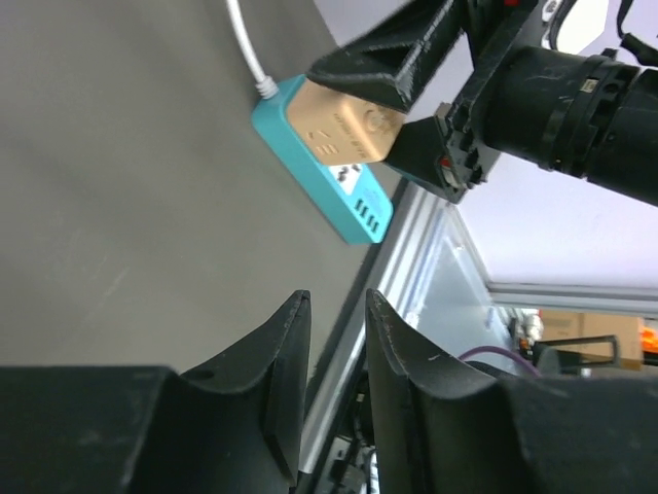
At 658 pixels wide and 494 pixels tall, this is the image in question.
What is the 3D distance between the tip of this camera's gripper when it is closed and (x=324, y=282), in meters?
0.213

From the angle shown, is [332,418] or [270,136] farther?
[332,418]

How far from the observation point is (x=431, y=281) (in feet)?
1.699

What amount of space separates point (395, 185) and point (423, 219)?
0.073 m

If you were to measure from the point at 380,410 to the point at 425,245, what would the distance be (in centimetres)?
43.6

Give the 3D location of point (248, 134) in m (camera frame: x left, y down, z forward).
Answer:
(0.063, -0.083, 0.295)

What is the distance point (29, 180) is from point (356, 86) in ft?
0.558

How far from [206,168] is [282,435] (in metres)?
0.219

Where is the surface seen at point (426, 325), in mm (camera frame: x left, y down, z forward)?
(-116, 98, 507)

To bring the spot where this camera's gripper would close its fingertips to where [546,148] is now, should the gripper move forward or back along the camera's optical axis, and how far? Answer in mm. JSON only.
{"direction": "forward", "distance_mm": 53}

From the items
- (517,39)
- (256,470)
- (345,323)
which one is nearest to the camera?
(256,470)

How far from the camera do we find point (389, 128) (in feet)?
0.893

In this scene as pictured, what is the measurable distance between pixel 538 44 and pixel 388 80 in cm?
9.2

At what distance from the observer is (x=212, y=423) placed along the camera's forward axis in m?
0.048

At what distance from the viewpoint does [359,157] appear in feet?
0.911

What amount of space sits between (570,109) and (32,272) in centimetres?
26.9

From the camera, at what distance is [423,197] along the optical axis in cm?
50.8

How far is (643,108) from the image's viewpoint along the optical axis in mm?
174

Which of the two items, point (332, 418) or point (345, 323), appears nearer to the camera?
point (332, 418)

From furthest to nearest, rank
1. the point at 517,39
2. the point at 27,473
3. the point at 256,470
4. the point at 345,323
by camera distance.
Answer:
the point at 345,323
the point at 517,39
the point at 256,470
the point at 27,473

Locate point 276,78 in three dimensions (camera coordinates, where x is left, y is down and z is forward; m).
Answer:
(0.046, -0.134, 0.317)

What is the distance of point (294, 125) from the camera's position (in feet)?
0.931

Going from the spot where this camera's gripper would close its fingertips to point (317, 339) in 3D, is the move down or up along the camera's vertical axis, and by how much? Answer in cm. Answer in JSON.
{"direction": "down", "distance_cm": 6.1}

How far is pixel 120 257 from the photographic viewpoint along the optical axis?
0.733 feet

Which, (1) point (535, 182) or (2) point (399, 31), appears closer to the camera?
(2) point (399, 31)

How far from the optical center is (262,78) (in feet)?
0.960

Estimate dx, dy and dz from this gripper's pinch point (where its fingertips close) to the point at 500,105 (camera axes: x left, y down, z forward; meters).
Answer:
(-0.086, -0.094, 0.061)
